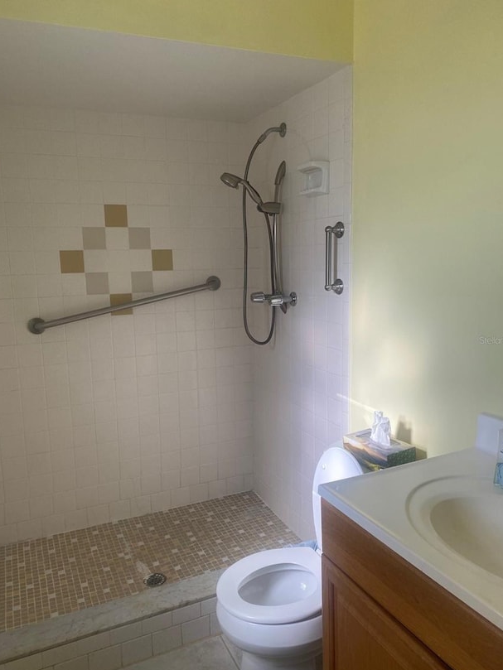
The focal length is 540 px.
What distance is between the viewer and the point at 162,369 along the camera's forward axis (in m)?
2.72

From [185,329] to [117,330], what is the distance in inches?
13.3

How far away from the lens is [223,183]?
2.71 m

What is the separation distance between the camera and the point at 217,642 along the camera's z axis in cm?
205

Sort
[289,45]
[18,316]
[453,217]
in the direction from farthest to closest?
[18,316] > [289,45] > [453,217]

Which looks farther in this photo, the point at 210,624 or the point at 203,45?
the point at 210,624

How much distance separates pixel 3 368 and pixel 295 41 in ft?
5.91

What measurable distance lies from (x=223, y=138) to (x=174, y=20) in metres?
1.05

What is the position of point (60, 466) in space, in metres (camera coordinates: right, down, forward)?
(-0.91, 0.63, 2.57)

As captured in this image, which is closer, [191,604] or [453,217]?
[453,217]

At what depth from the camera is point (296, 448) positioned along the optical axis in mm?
2478

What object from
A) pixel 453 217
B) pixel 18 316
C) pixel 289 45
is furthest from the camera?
pixel 18 316

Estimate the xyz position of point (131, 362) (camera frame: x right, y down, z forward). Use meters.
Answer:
(-0.59, 0.13, 2.65)

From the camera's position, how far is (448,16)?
4.73 ft

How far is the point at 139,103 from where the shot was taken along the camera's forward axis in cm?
233

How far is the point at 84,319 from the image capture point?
8.28 feet

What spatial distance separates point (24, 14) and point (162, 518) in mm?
2193

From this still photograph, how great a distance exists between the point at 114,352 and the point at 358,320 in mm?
1245

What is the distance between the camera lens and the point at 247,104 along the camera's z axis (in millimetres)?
2379

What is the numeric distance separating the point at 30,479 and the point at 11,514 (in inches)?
7.1

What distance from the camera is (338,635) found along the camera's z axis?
1.24m

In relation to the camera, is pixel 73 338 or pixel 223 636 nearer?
pixel 223 636

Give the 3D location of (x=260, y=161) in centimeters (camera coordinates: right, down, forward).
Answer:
(4, -84, 261)
